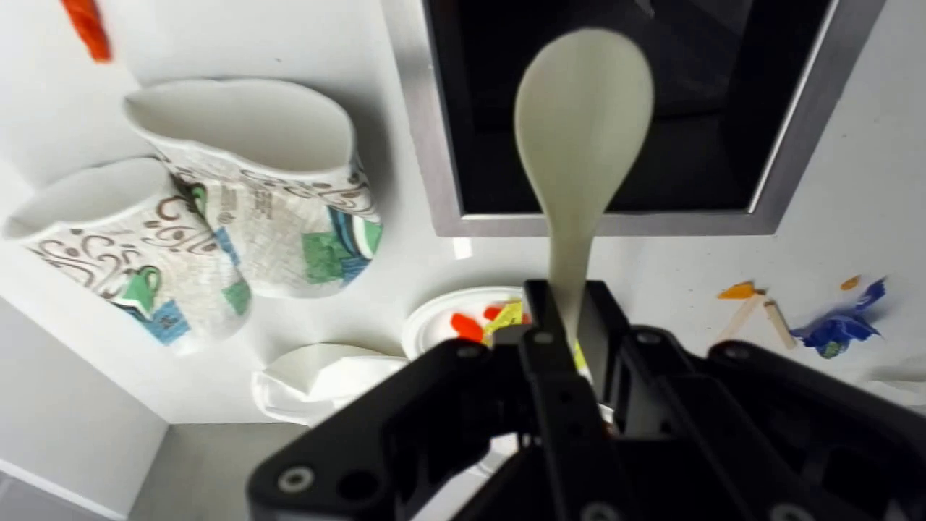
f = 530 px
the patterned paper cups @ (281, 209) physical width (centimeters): 12
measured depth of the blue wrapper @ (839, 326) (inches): 13
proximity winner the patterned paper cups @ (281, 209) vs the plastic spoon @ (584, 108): plastic spoon
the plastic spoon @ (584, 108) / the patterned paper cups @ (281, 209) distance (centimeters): 18
